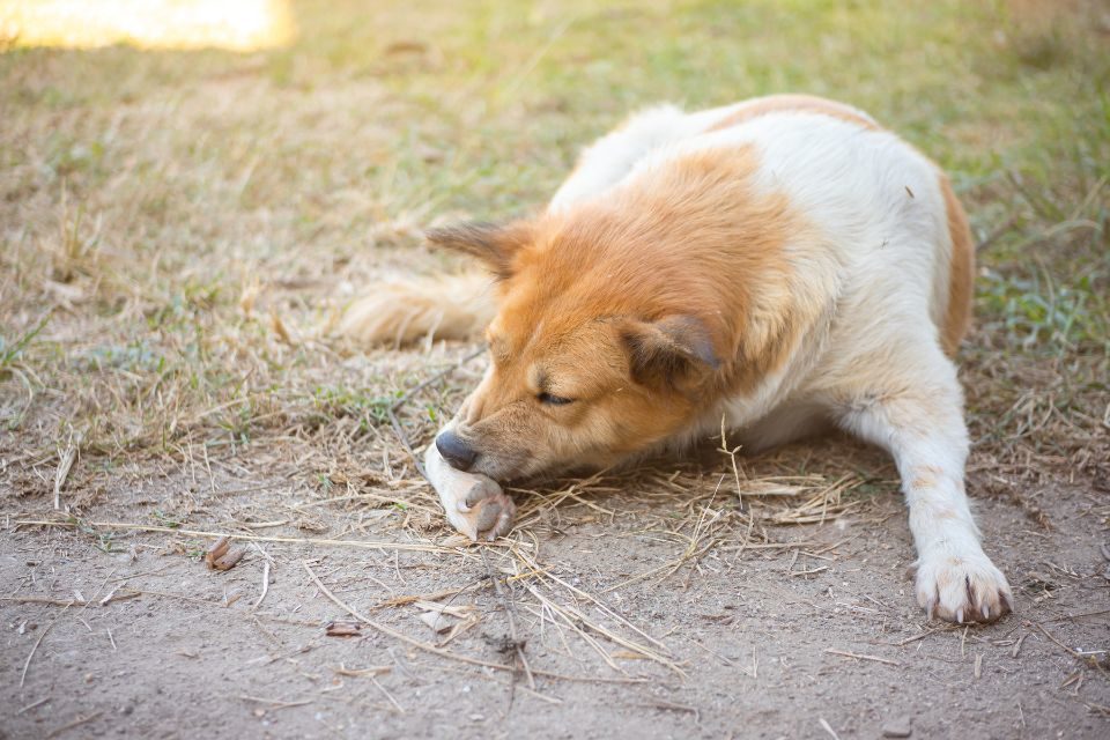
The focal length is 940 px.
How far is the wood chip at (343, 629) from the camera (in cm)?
259.4
